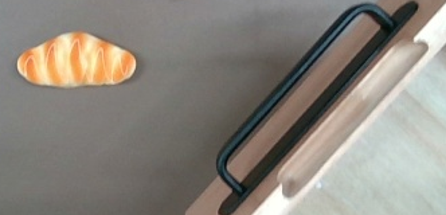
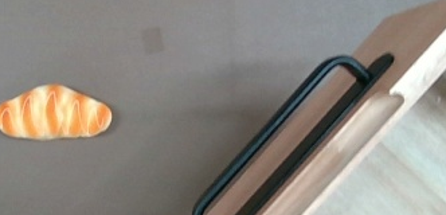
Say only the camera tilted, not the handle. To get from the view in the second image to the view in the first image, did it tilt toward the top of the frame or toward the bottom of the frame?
Toward the bottom of the frame.
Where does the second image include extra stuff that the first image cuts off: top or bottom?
Top.
